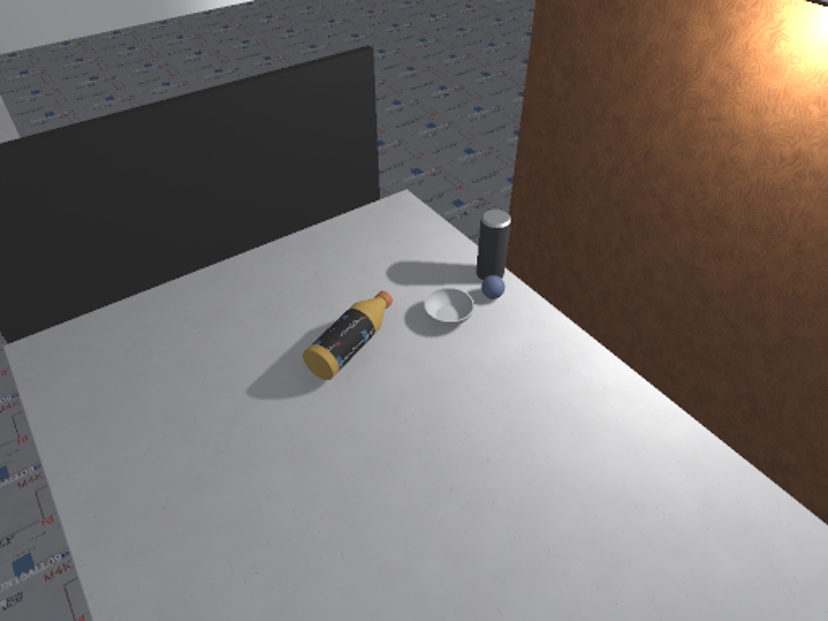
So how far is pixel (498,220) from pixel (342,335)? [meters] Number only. 0.342
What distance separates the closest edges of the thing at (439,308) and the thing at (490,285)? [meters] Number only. 0.032
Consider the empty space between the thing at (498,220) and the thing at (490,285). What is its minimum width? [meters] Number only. 0.012
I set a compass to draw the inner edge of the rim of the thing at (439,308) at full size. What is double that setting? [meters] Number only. 0.083
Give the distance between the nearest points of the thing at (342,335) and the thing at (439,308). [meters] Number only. 0.055
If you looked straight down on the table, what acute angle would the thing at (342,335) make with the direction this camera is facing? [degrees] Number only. 33
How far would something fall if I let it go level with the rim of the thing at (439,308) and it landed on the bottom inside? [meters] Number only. 0.025
